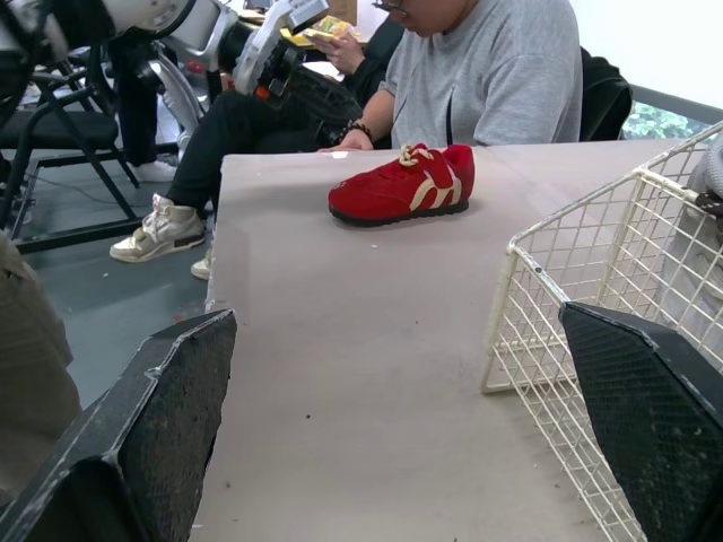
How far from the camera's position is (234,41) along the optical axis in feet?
1.305

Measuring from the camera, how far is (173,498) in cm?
6.7

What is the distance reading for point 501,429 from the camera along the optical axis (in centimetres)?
24.3

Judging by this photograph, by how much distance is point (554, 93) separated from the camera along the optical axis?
2.343 feet

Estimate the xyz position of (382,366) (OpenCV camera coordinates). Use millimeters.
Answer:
(13, 59, 281)

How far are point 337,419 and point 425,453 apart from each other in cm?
5.1

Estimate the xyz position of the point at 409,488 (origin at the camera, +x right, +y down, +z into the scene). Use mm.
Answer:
(23, 105, 215)

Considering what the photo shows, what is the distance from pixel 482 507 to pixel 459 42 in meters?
0.843

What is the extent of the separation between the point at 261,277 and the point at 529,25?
669mm

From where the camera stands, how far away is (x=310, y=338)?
0.302 m

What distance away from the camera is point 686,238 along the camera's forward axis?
0.204 m

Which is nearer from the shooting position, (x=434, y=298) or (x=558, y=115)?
(x=434, y=298)

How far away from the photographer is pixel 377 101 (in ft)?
3.680

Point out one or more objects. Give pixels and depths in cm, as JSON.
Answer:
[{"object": "loose red shoe", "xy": [401, 184], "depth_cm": 43.3}, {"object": "seated person", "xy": [486, 68], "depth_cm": 80.0}]

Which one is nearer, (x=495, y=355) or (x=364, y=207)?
(x=495, y=355)

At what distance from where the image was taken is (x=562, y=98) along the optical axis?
2.351ft

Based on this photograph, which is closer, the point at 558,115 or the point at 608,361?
the point at 608,361

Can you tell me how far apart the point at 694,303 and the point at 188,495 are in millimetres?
227
